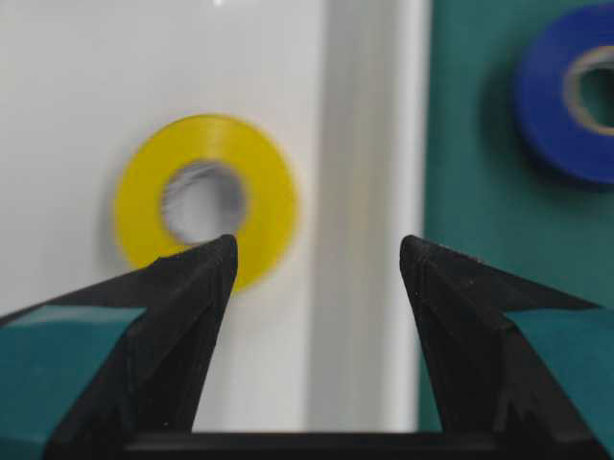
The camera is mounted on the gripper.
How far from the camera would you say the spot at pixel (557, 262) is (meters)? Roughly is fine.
0.24 meters, roughly.
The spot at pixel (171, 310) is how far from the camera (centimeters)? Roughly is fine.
12 centimeters from the camera.
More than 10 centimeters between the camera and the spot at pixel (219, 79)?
Yes
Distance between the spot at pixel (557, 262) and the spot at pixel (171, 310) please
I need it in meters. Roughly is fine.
It comes to 0.18 meters.
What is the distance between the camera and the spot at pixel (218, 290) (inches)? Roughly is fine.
It's 6 inches away.
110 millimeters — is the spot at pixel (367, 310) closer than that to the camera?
No
